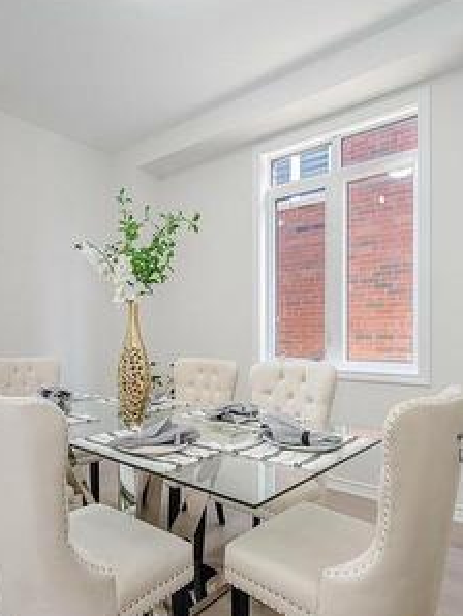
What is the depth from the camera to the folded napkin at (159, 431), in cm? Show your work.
Edges: (110, 441), (198, 434)
Real size parallel to the image plane ≈ 30.0 cm
Apparent size = sqrt((198 - 110)^2 + (441 - 434)^2) = 88 px
Focal length ≈ 440 px
Depth = focal length * real size / apparent size = 440 * 30.0 / 88 = 150.0 cm
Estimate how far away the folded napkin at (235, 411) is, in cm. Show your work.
Edges: (205, 413), (259, 413)
Real size parallel to the image plane ≈ 23.6 cm
Apparent size = 259 - 205 = 54 px
Depth = focal length * real size / apparent size = 440 * 23.6 / 54 = 192.3 cm
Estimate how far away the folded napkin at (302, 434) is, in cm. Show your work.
Edges: (259, 419), (341, 446)
Real size parallel to the image plane ≈ 30.1 cm
Apparent size = sqrt((341 - 259)^2 + (446 - 419)^2) = 86 px
Depth = focal length * real size / apparent size = 440 * 30.1 / 86 = 154.0 cm
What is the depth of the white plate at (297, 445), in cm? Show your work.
Edges: (264, 441), (347, 441)
Real size parallel to the image plane ≈ 27.3 cm
Apparent size = 347 - 264 = 83 px
Depth = focal length * real size / apparent size = 440 * 27.3 / 83 = 144.7 cm
